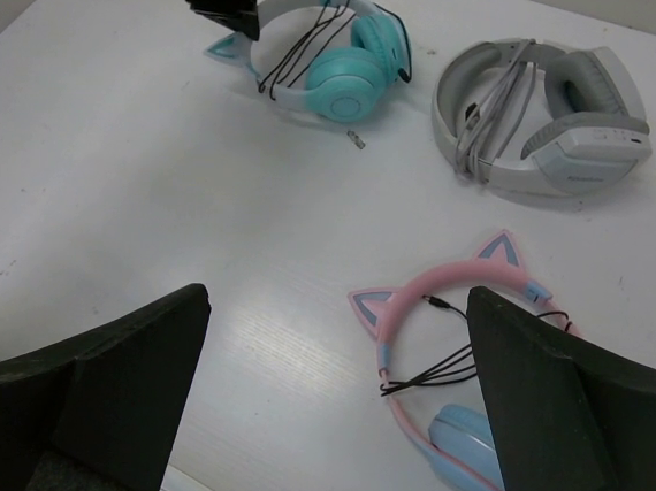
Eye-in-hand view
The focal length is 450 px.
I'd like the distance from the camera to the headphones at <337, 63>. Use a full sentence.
Seen from the camera, the headphones at <337, 63> lies at a depth of 0.482 m.
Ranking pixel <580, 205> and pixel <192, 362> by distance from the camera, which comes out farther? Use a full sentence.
In this photo, of pixel <580, 205> and pixel <192, 362>, the more distant one is pixel <580, 205>.
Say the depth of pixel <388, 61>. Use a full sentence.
Relative to the camera, pixel <388, 61> sits at a depth of 0.490 m.
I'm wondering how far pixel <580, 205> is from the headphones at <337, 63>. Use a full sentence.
The real-world distance between the headphones at <337, 63> and pixel <580, 205> is approximately 0.303 m.
